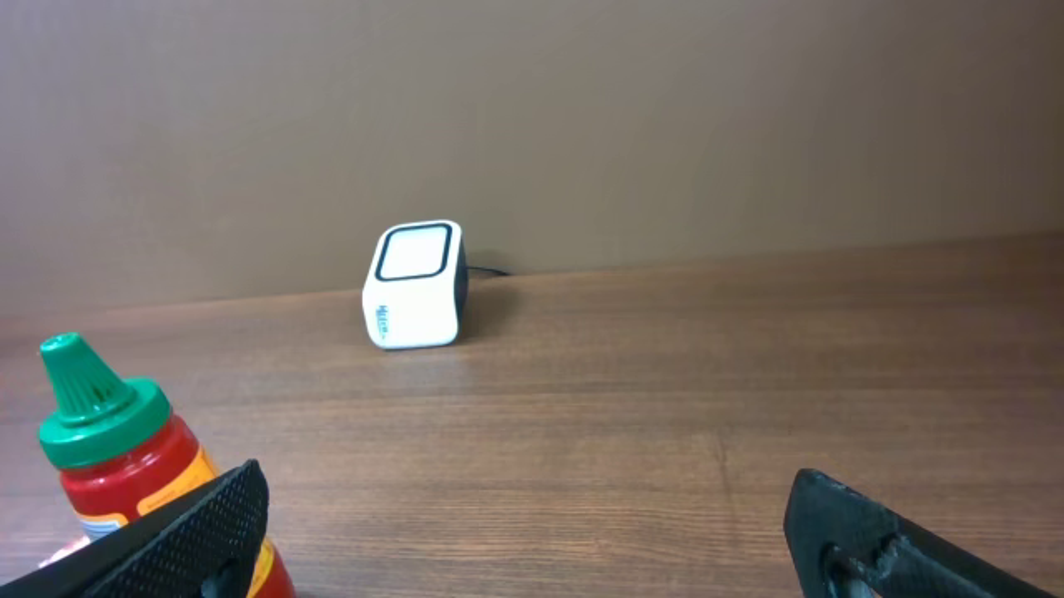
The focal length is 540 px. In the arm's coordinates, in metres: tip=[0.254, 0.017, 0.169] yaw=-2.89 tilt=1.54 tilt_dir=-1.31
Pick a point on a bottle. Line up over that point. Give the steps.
Bottle: at (123, 449)
Spot straight below the gripper: below the image
Gap right in the image ≈ -0.151 m
Gap up in the image ≈ 0.075 m
Image right, in the arm's axes = (cos(yaw), sin(yaw)) = (cos(-2.89), sin(-2.89)) = (-0.969, -0.249)
Image up, in the arm's axes = (-sin(yaw), cos(yaw)) = (0.249, -0.969)
Move = gap right × image right + gap up × image up = -0.151 × (-0.969, -0.249) + 0.075 × (0.249, -0.969) = (0.165, -0.035) m
Goal = tip + move = (0.254, 0.017) + (0.165, -0.035) = (0.419, -0.018) m
Distance to move = √(0.165² + (-0.035)²) = 0.169 m
Already lined up (within 0.02 m)? 0.169 ≥ 0.02, so no
